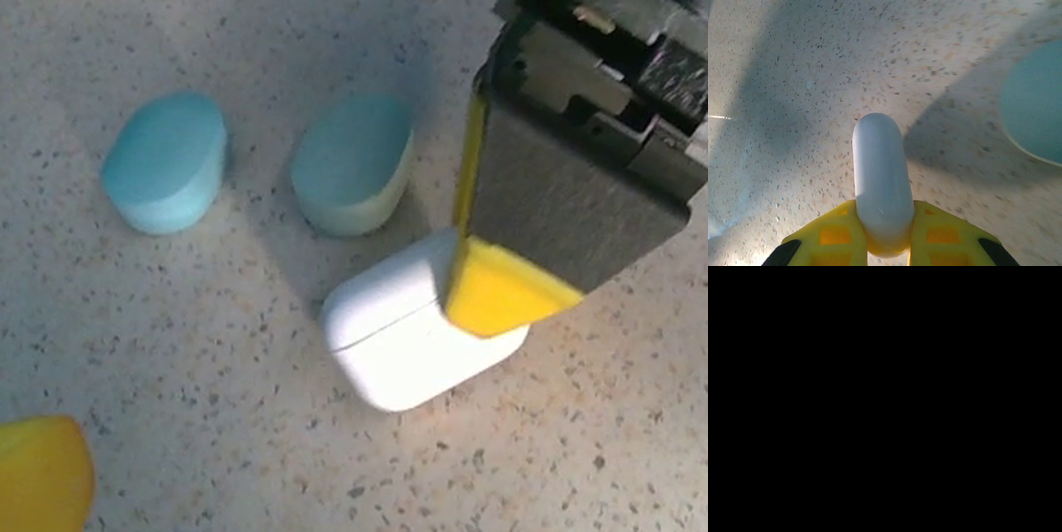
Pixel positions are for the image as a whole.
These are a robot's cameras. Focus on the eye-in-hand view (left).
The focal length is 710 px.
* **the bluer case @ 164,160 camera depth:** 0.273 m
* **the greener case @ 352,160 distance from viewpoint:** 0.260 m
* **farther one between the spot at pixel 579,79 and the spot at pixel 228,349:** the spot at pixel 228,349
